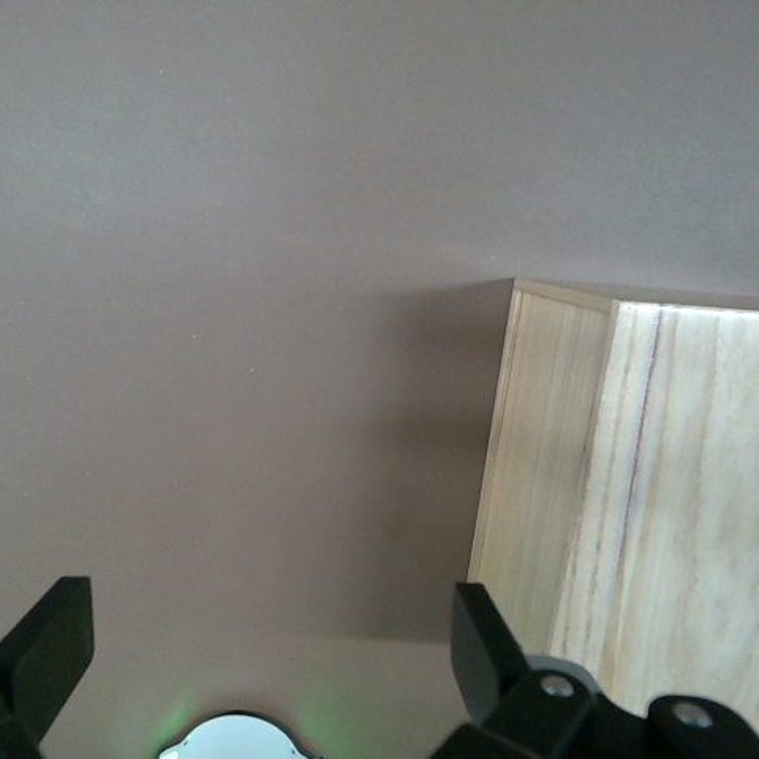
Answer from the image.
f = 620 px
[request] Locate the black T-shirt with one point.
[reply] Black T-shirt not found.
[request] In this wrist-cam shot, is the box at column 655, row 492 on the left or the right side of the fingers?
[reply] right
